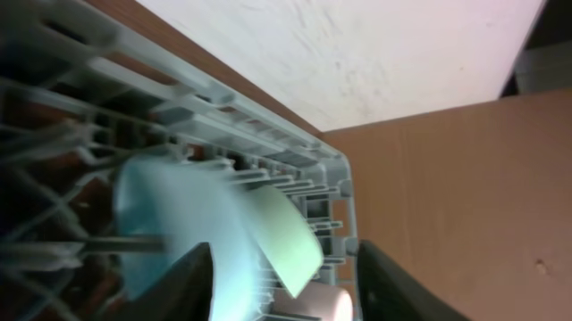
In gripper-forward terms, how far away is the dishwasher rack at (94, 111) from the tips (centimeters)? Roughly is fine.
13 centimeters forward.
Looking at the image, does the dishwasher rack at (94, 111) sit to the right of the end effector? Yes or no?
no
